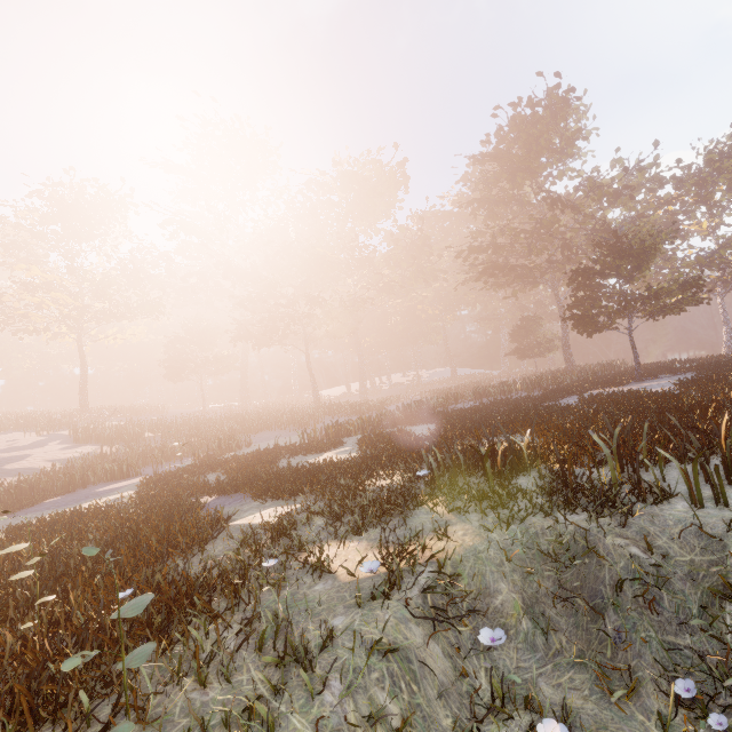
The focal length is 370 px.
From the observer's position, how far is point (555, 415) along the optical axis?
13.1 metres

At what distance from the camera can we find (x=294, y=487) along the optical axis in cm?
956

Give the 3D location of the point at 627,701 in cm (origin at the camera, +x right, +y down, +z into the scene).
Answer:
(251, 323, 352)

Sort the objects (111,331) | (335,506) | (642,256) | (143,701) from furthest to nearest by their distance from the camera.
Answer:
(111,331) → (642,256) → (335,506) → (143,701)

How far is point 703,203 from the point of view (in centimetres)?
3419

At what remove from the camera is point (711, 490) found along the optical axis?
4930mm

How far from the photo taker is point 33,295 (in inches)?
1398

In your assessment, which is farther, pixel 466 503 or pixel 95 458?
pixel 95 458

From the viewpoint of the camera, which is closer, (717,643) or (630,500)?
(717,643)

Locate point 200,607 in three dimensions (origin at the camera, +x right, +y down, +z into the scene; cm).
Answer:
(-204, 299, 452)

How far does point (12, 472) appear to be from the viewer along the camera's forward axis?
23062 mm

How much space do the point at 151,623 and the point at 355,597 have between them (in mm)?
2415

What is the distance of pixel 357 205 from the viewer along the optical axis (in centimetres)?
5075

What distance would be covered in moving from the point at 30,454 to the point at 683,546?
36443 mm

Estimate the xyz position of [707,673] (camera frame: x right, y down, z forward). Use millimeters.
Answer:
(3418, 3074, 3664)

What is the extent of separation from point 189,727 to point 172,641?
1.46 meters

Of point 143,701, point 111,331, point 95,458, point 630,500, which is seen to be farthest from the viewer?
point 111,331

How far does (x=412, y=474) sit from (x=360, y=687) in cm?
601

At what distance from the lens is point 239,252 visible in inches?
1922

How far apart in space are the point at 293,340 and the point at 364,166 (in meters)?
26.2

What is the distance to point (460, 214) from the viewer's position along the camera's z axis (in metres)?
55.7

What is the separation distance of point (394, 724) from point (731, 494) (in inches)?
218

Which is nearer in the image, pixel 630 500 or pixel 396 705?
pixel 396 705
